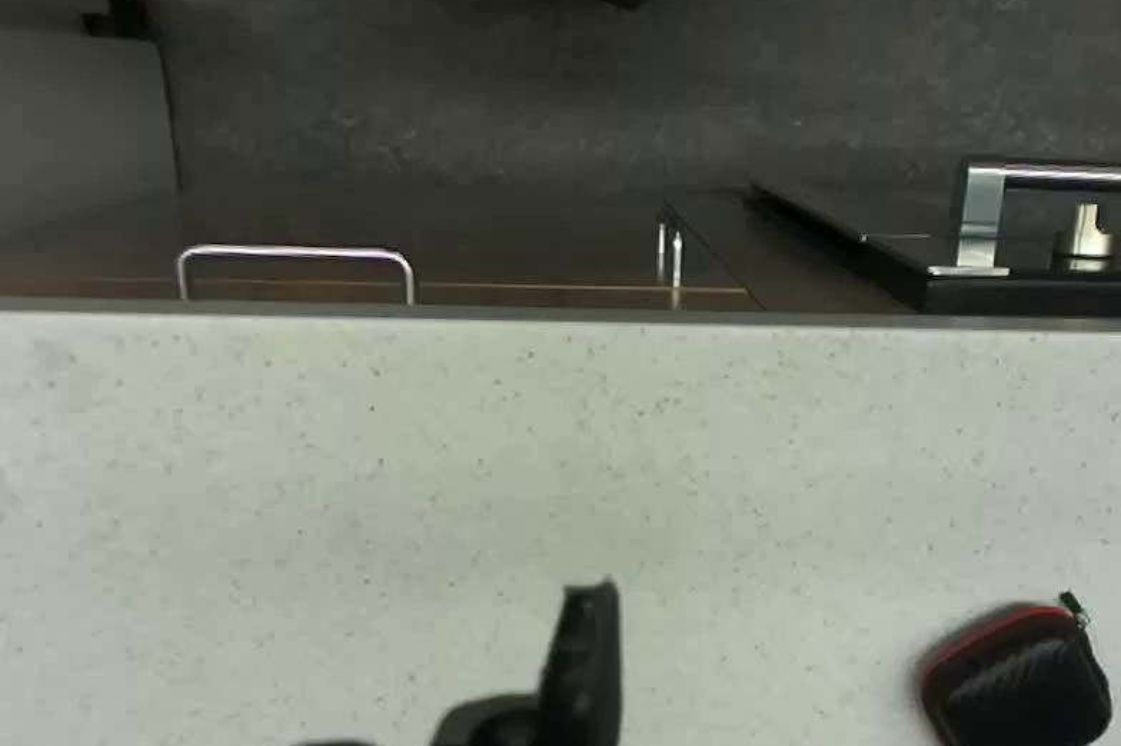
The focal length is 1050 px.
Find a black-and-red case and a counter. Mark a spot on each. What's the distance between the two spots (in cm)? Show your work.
Black-and-red case: pixel (1017, 695), depth ≈ 44.8 cm
Counter: pixel (270, 552), depth ≈ 41.6 cm
Difference across the image ≈ 31.2 cm
Depth difference = 44.8 - 41.6 = 3.2 cm
Total distance = √(difference across the image² + depth difference²) = √(31.2² + 3.2²) = 31.4 cm
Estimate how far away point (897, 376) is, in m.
0.418
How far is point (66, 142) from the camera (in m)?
0.986
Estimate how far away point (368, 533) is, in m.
0.418
